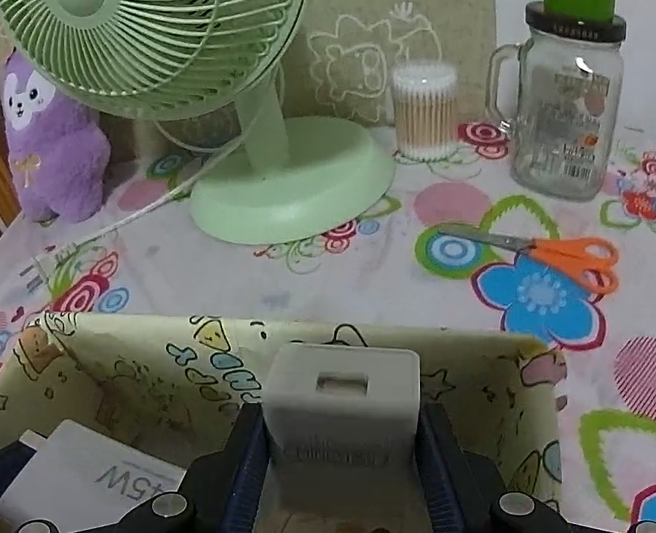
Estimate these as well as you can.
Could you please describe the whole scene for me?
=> A dark gripper holds a white block over an open, pale yellow box with cartoon prints, and another white block marked 45W lies in the box. Behind it, a table with a colourful floral cloth holds a green fan, a purple plush toy, a container of cotton swabs, a glass jar mug and orange-handled scissors.
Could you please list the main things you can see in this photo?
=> Fan, plush toy, cotton swabs, glass jar mug, scissors, patterned box, two white blocks
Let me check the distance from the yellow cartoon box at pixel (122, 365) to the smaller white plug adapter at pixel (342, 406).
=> 11.0 centimetres
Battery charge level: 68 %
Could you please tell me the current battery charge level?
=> It is 68 %.
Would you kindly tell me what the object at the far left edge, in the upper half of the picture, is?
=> It is a purple plush toy with a white face.
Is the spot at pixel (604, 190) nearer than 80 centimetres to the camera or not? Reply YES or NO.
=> YES
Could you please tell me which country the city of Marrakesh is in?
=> Marrakesh is in Morocco.
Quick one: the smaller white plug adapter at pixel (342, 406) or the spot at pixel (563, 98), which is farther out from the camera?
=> the spot at pixel (563, 98)
